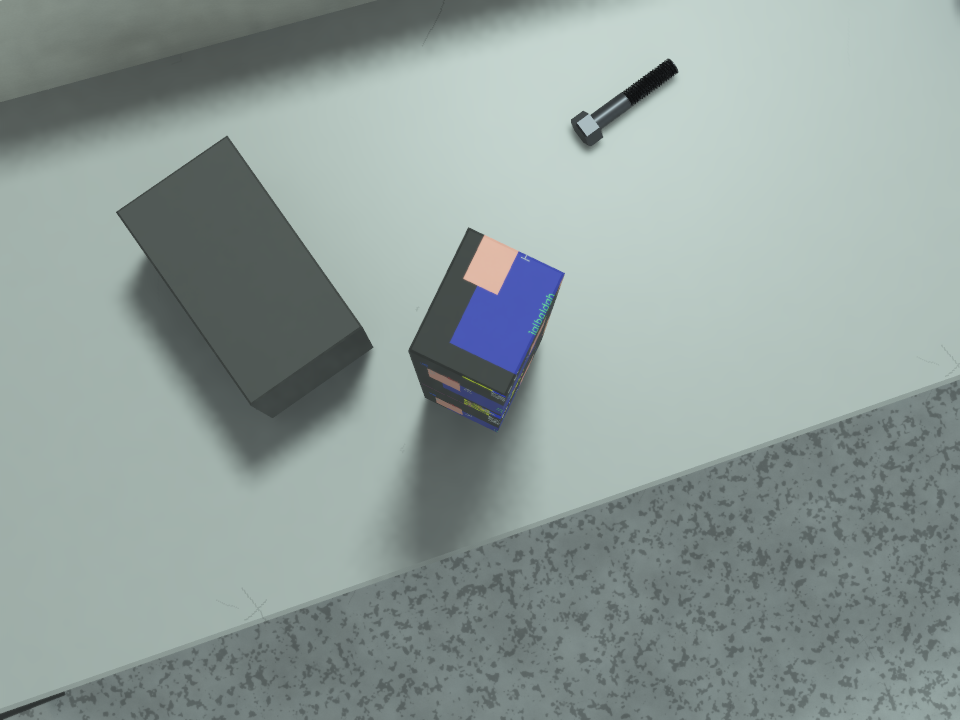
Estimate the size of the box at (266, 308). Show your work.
Actual span ≈ 10.6 cm
Edge pixels: (172, 173), (319, 384)
Span in pixels = √((319 - 172)² + (384 - 173)²) = 257 px
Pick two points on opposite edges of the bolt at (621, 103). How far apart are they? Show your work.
Actual span ≈ 5.1 cm
Edge pixels: (578, 134), (675, 65)
Span in pixels = √((675 - 578)² + (134 - 65)²) = 119 px
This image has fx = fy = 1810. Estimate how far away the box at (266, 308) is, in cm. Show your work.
Distance = focal length · actual span / span in pixels = 1810 · 10.6 / 257 = 74.7 cm
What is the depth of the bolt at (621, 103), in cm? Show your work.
Distance = focal length · actual span / span in pixels = 1810 · 5.1 / 119 = 77.6 cm
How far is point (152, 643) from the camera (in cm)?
75.5
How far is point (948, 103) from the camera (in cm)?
77.8
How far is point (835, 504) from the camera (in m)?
1.628
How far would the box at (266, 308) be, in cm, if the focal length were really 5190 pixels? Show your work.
Distance = focal length · actual span / span in pixels = 5190 · 10.6 / 257 = 214.1 cm
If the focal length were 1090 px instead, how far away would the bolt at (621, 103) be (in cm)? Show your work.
Distance = focal length · actual span / span in pixels = 1090 · 5.1 / 119 = 46.7 cm
